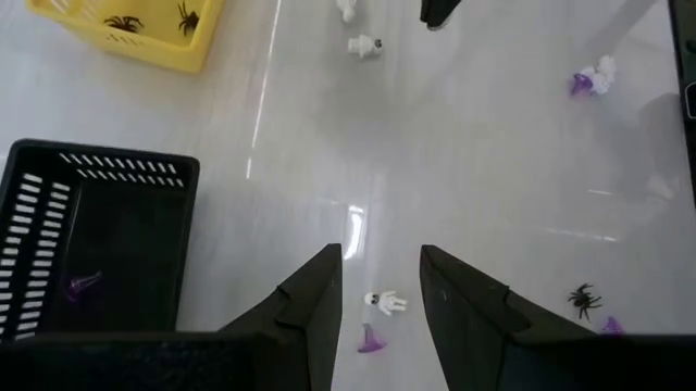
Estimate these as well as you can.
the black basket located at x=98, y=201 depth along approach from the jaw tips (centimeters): 15.3
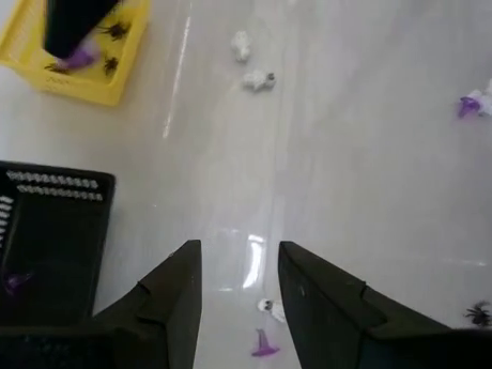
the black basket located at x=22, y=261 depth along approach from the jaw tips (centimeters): 16.8
